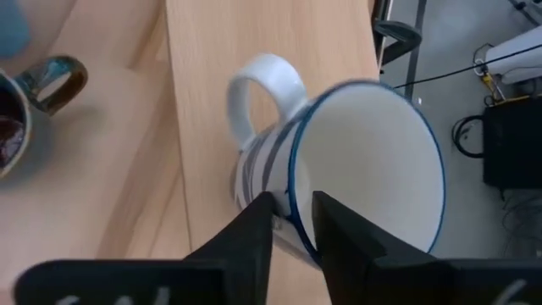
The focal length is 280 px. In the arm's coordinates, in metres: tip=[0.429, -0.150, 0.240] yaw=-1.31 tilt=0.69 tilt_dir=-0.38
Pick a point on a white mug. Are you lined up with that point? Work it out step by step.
White mug: at (339, 170)
Where the gripper would land if it went straight down: (222, 201)
Error right in the picture ~ 0.043 m
Error up in the picture ~ 0.017 m
Picture right, in the arm's axes = (cos(yaw), sin(yaw)) = (cos(-1.31), sin(-1.31)) = (0.258, -0.966)
Picture up, in the arm's axes = (-sin(yaw), cos(yaw)) = (0.966, 0.258)
Move = error right * picture right + error up * picture up = 0.043 * (0.258, -0.966) + 0.017 * (0.966, 0.258) = (0.028, -0.037) m
Goal = tip + move = (0.429, -0.150) + (0.028, -0.037) = (0.457, -0.187) m
Length of the move = sqrt(0.028**2 + (-0.037)**2) = 0.046 m
Lined up (within 0.02 m)? 0.046 >= 0.02, so no
